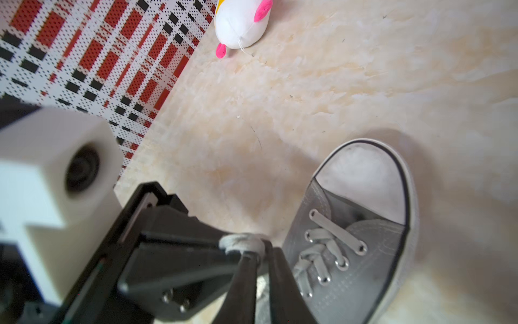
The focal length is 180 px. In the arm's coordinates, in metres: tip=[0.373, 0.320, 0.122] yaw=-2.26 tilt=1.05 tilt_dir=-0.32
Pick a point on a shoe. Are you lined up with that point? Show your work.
Shoe: at (351, 241)
Going straight down, the gripper lands at: (302, 262)
Error right in the image: about 0.037 m
Error up in the image: about 0.013 m
Image right, in the arm's axes = (cos(yaw), sin(yaw)) = (cos(-2.26), sin(-2.26)) = (-0.636, -0.772)
Image up, in the arm's axes = (-sin(yaw), cos(yaw)) = (0.772, -0.636)
Move = error right * image right + error up * image up = 0.037 * (-0.636, -0.772) + 0.013 * (0.772, -0.636) = (-0.013, -0.037) m
Target = tip + move = (0.373, 0.320) + (-0.013, -0.037) = (0.360, 0.283) m
Length of the move = sqrt((-0.013)^2 + (-0.037)^2) = 0.039 m
Lined up (within 0.02 m)? 0.039 >= 0.02, so no
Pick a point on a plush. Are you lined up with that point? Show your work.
Plush: at (241, 18)
Going straight down, the gripper lands at: (302, 262)
Error right in the image: about -0.061 m
Error up in the image: about 0.335 m
Image right, in the arm's axes = (cos(yaw), sin(yaw)) = (cos(-2.26), sin(-2.26)) = (-0.636, -0.772)
Image up, in the arm's axes = (-sin(yaw), cos(yaw)) = (0.772, -0.636)
Move = error right * image right + error up * image up = -0.061 * (-0.636, -0.772) + 0.335 * (0.772, -0.636) = (0.297, -0.166) m
Target = tip + move = (0.373, 0.320) + (0.297, -0.166) = (0.670, 0.154) m
Length of the move = sqrt(0.297^2 + (-0.166)^2) = 0.340 m
Lined up (within 0.02 m)? 0.340 >= 0.02, so no
